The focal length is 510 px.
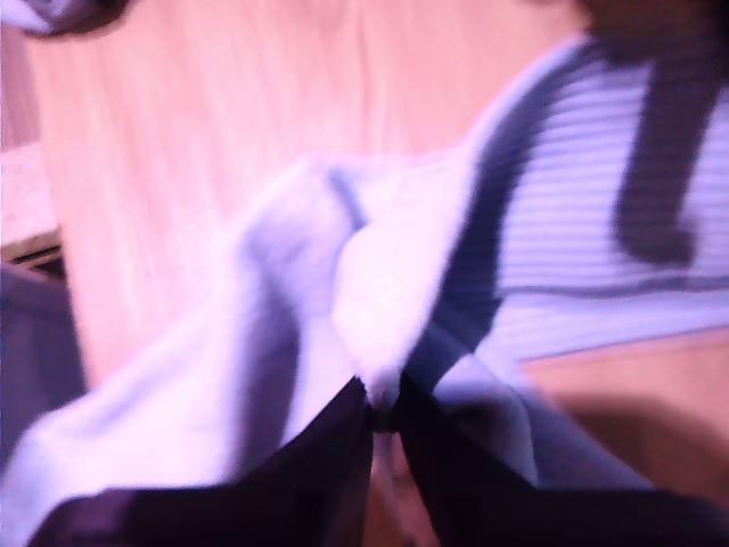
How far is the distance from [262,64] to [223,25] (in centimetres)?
2.1

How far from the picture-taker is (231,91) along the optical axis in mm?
180

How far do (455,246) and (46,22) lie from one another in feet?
0.535

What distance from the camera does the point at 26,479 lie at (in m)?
0.145

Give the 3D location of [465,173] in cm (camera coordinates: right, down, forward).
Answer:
(2.9, -3.2, 16.1)

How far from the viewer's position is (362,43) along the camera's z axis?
180mm

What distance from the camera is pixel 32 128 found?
0.183m

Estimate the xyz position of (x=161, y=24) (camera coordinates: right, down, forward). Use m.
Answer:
(-0.076, -0.091, 0.187)

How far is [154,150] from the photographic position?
0.178 metres

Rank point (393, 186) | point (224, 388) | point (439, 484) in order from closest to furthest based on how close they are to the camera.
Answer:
point (439, 484) < point (224, 388) < point (393, 186)

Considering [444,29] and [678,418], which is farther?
[444,29]

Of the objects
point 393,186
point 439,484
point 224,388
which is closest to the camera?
point 439,484

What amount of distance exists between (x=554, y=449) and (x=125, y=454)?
119mm

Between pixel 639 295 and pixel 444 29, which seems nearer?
pixel 639 295

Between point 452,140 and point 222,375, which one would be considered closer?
point 222,375

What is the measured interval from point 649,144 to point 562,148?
0.089ft

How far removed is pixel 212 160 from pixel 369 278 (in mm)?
71

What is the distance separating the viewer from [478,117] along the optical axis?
0.172 metres

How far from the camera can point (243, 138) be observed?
0.176 metres

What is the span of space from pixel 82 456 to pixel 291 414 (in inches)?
2.31

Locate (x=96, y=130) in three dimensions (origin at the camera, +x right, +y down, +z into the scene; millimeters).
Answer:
(-96, -51, 181)

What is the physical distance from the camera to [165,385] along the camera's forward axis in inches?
5.78

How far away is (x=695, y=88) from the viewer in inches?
6.58
